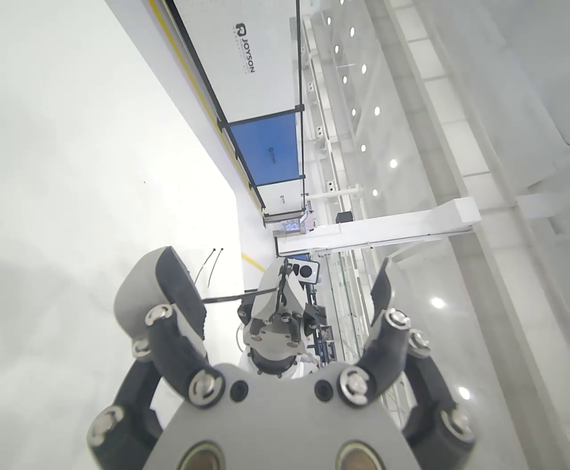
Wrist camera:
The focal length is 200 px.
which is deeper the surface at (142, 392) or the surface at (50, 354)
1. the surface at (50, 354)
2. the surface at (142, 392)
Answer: 1
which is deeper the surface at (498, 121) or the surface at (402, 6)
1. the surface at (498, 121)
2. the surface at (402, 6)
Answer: 2
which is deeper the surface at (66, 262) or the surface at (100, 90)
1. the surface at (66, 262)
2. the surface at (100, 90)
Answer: 2
